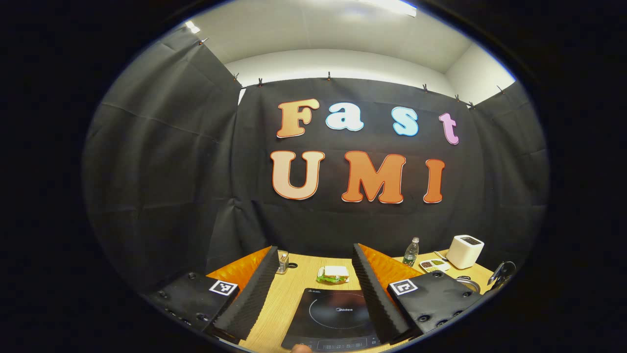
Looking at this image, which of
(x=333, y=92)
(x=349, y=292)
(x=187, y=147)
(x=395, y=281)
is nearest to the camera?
(x=395, y=281)

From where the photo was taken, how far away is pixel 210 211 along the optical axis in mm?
687

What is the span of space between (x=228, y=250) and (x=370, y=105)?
1.345 metres

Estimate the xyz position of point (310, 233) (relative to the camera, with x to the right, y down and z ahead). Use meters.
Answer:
(-0.015, 0.352, 0.849)

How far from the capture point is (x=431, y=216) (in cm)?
76.2

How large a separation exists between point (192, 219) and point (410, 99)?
1524 millimetres

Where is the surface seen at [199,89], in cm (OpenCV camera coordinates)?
(-58.7, -52.4, 51.4)

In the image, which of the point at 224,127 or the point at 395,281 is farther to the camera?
the point at 224,127

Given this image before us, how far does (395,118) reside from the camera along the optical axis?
2.672 ft

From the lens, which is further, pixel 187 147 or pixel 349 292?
pixel 187 147

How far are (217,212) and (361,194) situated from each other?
31.58 inches

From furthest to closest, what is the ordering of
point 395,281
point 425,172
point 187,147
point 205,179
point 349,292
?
point 425,172, point 205,179, point 187,147, point 349,292, point 395,281

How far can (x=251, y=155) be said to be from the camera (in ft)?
3.029

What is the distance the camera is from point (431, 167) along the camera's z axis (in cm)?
77.3

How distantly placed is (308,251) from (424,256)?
70.4 cm

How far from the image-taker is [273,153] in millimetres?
909

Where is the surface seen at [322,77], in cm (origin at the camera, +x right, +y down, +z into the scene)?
(6.7, -85.4, 93.2)

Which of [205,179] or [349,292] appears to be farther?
[205,179]

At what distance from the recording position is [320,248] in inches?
32.90

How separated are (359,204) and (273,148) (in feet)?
2.047

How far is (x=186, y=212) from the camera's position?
1.714 feet

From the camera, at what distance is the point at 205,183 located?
66.2cm

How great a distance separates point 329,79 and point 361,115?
0.414 m
